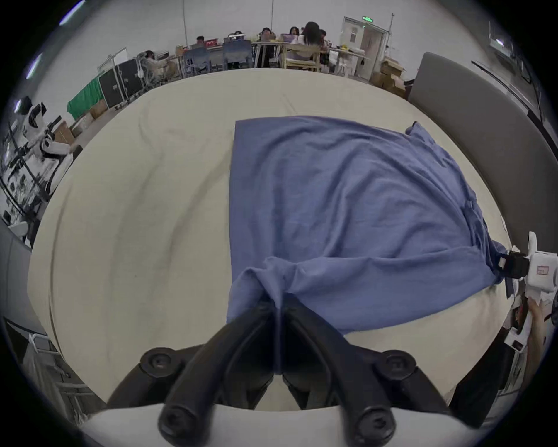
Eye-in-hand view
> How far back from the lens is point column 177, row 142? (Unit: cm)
28.5
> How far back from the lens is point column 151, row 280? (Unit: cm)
15.4
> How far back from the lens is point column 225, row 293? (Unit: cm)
15.9
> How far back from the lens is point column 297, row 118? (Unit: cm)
30.9
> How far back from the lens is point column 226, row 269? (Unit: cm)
17.2
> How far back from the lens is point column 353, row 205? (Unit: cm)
21.7
